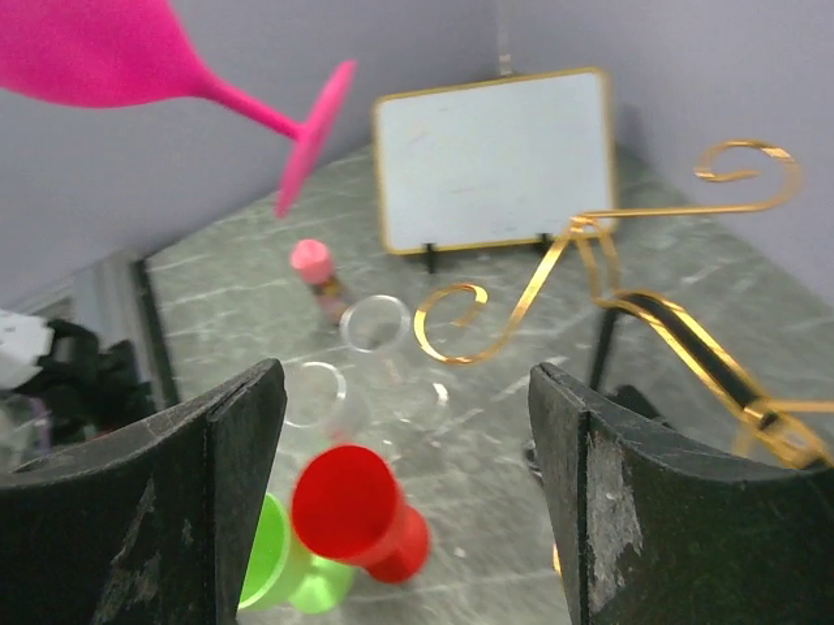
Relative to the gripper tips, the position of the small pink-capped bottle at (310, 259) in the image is higher.
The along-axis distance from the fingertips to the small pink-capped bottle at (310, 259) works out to 320 mm.
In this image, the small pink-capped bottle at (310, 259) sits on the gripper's left.
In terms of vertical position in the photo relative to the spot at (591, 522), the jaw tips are further up.
